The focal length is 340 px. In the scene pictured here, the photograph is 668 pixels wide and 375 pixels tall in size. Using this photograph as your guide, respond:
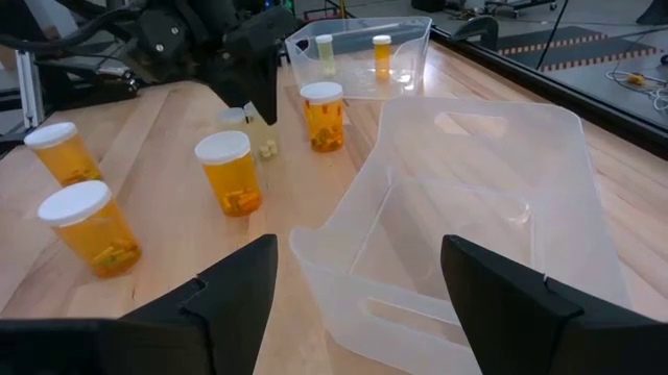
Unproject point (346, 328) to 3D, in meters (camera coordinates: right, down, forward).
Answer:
(0.008, 0.078, 0.190)

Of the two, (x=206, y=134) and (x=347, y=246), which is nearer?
(x=347, y=246)

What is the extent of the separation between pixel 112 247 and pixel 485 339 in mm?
267

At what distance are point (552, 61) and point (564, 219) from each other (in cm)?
327.9

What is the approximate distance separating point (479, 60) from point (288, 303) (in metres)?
0.522

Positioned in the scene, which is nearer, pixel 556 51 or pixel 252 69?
pixel 252 69

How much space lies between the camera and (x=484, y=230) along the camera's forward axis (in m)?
0.265

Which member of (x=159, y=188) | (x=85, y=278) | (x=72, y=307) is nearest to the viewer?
(x=72, y=307)

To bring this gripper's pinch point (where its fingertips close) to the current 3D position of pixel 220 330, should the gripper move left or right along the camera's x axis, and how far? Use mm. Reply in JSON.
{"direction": "left", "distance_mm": 32}

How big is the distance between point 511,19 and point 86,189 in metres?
4.573

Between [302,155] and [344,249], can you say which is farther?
[302,155]

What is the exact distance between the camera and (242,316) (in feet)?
0.247

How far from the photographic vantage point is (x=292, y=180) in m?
0.344

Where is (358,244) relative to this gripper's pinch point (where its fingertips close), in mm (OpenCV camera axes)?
(10, 24, 153)

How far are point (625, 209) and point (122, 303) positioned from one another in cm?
38.8

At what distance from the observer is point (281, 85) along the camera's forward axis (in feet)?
1.854

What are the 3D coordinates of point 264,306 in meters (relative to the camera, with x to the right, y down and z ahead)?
(-0.018, 0.031, 0.091)

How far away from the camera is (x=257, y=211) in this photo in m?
0.310

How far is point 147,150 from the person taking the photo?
433mm

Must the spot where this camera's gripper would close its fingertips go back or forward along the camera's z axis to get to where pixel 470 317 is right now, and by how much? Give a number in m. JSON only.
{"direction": "back", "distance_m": 0.021}

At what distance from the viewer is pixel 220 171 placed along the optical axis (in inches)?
10.84

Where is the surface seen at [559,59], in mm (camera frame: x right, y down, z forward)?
(1927, -1095, 2841)

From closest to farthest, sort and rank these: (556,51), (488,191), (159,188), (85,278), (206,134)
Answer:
1. (85,278)
2. (488,191)
3. (159,188)
4. (206,134)
5. (556,51)

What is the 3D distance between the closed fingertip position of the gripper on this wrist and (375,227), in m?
0.173

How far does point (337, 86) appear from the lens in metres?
0.361

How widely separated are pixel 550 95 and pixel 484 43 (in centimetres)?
24.7

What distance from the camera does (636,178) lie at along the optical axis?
0.296 metres
